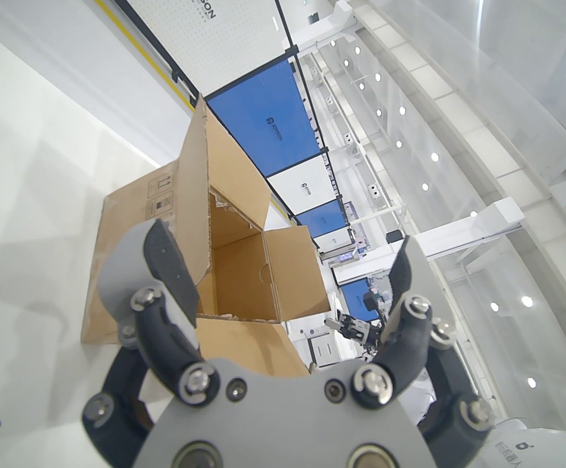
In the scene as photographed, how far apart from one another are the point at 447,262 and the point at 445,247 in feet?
4.982

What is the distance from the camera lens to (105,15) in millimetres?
1443

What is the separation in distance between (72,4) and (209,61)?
1.047 metres

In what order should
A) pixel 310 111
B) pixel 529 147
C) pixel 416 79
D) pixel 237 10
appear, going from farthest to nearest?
pixel 416 79 → pixel 529 147 → pixel 310 111 → pixel 237 10

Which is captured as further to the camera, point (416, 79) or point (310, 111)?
point (416, 79)

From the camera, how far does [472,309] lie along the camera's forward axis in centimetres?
594.8

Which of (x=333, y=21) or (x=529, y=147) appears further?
(x=333, y=21)

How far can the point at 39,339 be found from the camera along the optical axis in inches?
10.04

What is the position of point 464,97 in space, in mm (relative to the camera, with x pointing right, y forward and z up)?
(4112, 4907, 3106)

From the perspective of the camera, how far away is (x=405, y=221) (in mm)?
6649

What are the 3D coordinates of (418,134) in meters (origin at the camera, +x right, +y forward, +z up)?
(3.609, 5.999, 2.651)

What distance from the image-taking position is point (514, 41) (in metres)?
3.382

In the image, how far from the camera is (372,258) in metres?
6.448

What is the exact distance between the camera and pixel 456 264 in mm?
6347

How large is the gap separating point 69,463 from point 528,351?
784.7 centimetres

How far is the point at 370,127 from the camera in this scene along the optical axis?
7.140m

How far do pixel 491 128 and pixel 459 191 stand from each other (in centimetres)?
150.1

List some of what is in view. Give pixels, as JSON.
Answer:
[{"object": "open brown cardboard box", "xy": [134, 220]}]
